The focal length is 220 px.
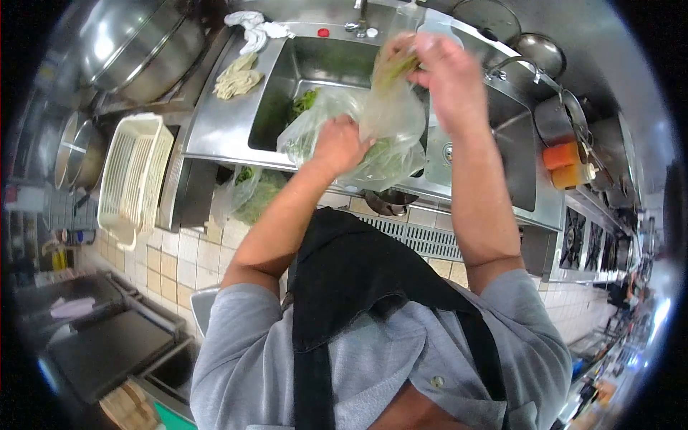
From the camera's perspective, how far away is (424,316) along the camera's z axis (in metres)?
0.198

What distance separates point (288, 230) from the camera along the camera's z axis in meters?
0.322

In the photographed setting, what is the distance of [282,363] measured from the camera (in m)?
0.159

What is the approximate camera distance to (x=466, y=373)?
0.130 meters

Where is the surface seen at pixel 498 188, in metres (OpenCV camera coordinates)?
(0.194, -0.035, 0.227)

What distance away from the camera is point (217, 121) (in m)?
0.557

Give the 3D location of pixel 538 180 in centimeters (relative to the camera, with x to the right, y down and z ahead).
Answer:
(76.2, -13.9, 60.4)

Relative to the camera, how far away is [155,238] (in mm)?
1283

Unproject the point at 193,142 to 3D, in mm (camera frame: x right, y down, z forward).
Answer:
(-479, -232, 553)

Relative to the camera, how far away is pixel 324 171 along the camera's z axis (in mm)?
348

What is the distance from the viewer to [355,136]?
14.57 inches

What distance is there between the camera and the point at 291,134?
19.61 inches
